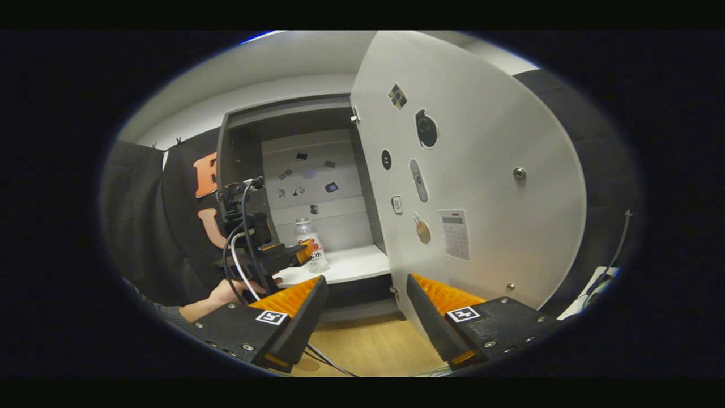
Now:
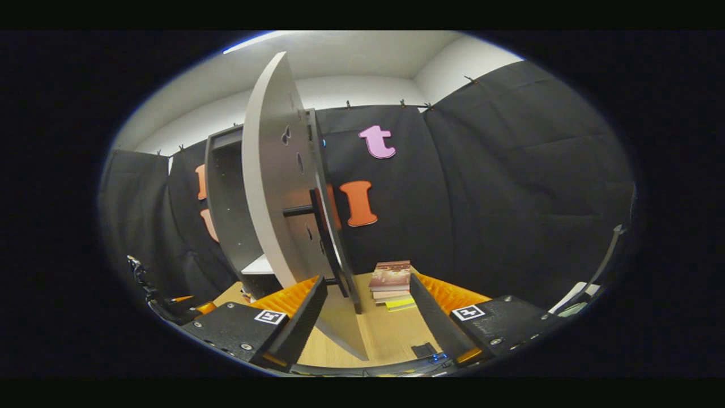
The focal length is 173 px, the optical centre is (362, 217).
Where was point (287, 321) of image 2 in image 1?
on the gripper
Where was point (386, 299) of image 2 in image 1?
hidden
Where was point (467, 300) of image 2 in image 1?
on the gripper
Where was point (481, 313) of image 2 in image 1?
on the gripper
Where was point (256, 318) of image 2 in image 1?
on the gripper
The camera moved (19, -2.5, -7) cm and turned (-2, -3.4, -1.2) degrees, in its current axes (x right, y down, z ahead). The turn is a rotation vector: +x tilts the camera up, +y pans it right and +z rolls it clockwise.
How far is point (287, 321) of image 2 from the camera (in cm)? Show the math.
Same point in image 1: it moves with the camera, so can't triangulate
Depth by eye ≈ 7.0 cm
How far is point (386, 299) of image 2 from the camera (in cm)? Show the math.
Same point in image 1: hidden, so can't triangulate
Depth by eye ≈ 68.1 cm
